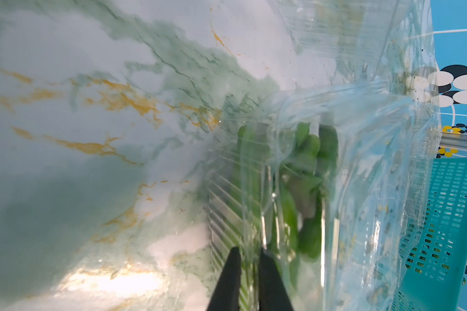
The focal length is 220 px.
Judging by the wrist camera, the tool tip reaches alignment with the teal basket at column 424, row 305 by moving down.
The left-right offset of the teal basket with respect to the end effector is two hundred forty-four millimetres to the right.
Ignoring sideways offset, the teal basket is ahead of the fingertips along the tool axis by one hundred four millimetres.
